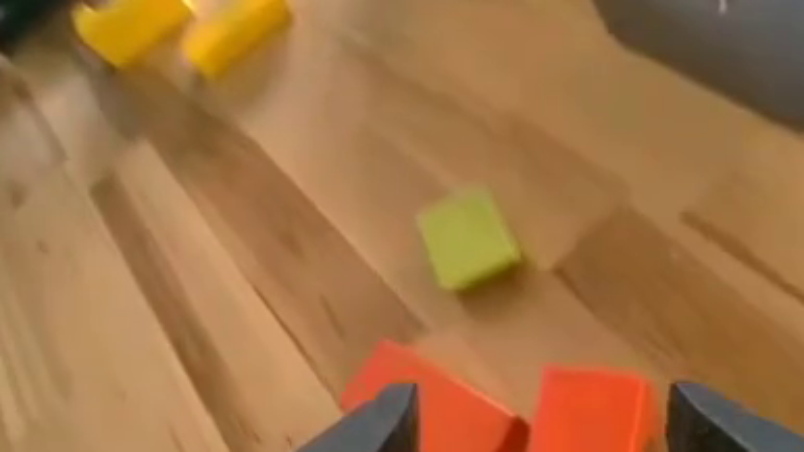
Q1. How far does the hand have to reach forward to get level with the light green block located at (471,246)?
A1. I'd say 13.4 cm.

Q2. Is the gripper pointing at the light green block located at (471,246) tightly enough, meaning within 0.9 cm? Answer yes or no.
A2. no

Q3. Report the red block located at (592,428)'s offset above or below the gripper's aim line in the gripper's frame.
A3. Move 4.3 cm down.

Q4. In gripper-forward terms, how far away is the grey bin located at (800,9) from the tips?
A4. About 9.6 cm along the axis.

